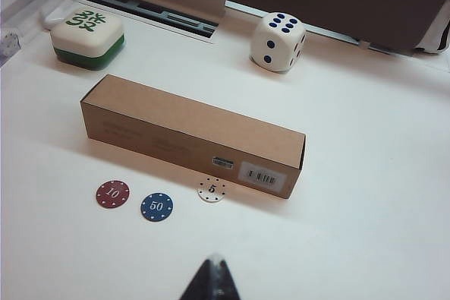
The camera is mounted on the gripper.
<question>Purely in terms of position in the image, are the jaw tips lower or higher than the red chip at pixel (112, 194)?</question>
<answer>lower</answer>
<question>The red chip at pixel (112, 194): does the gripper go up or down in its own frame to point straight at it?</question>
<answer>down</answer>
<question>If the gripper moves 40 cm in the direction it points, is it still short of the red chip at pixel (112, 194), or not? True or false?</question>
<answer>false</answer>
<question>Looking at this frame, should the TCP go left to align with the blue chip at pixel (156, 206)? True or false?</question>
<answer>true</answer>
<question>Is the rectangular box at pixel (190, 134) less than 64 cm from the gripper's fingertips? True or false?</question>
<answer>true</answer>
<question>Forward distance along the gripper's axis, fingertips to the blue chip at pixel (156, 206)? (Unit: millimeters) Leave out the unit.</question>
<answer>250</answer>
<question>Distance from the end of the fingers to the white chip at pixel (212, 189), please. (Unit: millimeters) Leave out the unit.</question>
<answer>371</answer>
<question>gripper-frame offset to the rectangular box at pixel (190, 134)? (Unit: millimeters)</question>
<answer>left: 70, down: 154, forward: 302</answer>
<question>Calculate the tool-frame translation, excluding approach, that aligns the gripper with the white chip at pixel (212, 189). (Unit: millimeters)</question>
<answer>left: 44, down: 231</answer>
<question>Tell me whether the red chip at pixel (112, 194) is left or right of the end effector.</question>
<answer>left</answer>
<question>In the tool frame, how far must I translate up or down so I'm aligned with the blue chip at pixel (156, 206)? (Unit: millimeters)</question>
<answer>down: 228</answer>
